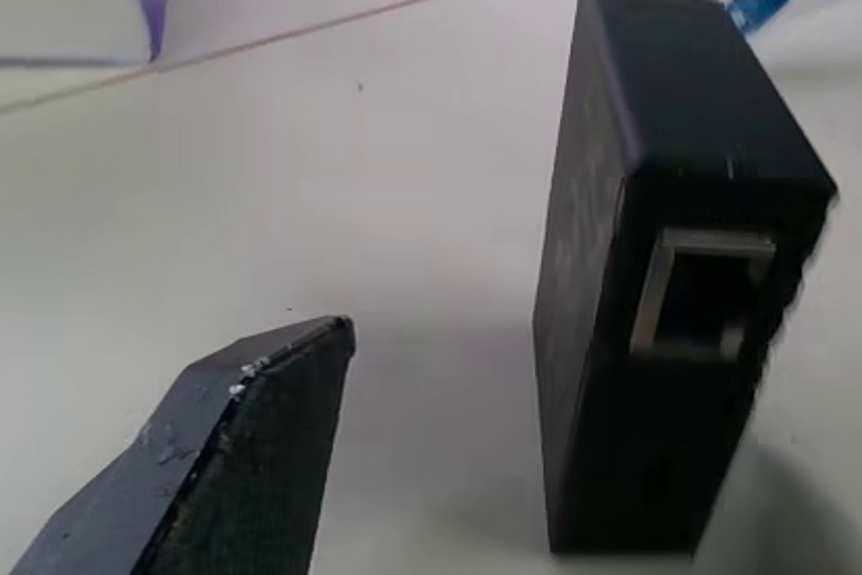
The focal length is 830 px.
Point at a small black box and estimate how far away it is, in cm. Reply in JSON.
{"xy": [690, 198], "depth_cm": 7.4}
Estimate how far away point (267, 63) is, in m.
0.199
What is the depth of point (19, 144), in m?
0.162
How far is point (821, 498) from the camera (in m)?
0.114
